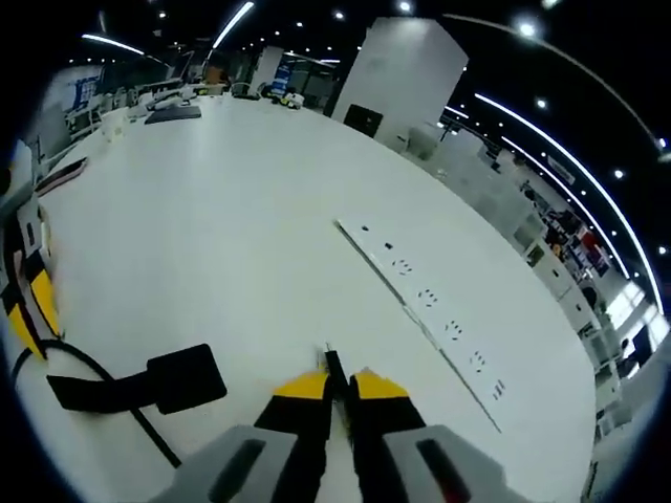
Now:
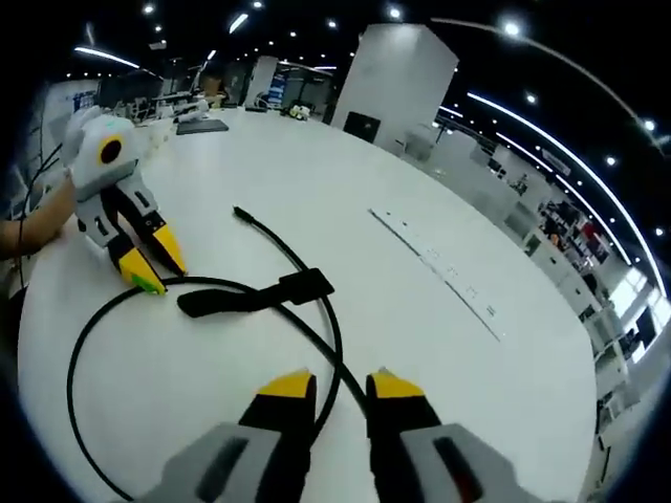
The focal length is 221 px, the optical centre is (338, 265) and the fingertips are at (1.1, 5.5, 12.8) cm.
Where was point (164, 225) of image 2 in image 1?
[42, 271]
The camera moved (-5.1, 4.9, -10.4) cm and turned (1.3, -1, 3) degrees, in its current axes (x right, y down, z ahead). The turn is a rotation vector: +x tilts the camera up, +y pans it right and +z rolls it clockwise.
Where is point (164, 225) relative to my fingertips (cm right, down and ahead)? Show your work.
In image 1: (42, 271)
Lens distortion: too large to triangulate
Depth by eye ≈ 15.4 cm
Right of the camera ≈ -16.1 cm
Down from the camera ≈ -3.7 cm
Offset = (right, down, depth) - fingertips = (-16.1, -3.7, 15.4) - (1.1, 5.5, 12.8) = (-17.2, -9.2, 2.6) cm
Is that point where the fingertips would close? no
